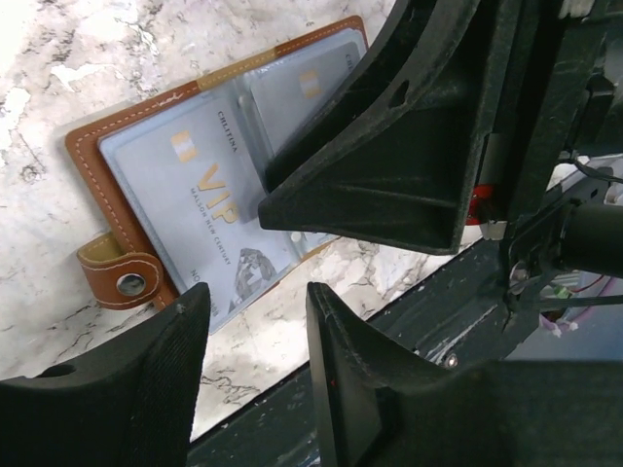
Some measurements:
Question: Which of these is closer to the viewer: pixel <85, 182> or pixel <609, 46>?
a: pixel <609, 46>
b: pixel <85, 182>
Answer: a

Question: Is pixel <81, 123> nearer the camera than pixel <334, 439>, or is it the reverse?
a: pixel <334, 439>
b: pixel <81, 123>
Answer: a

Question: what is distance of pixel <398, 255> to the camera
a: 11.0 inches
b: 20.6 inches
Answer: a

Question: How far away does pixel <318, 77> sit from the point where this was shot?
a: 4.8 inches
b: 8.0 inches
c: 2.8 inches
Answer: b

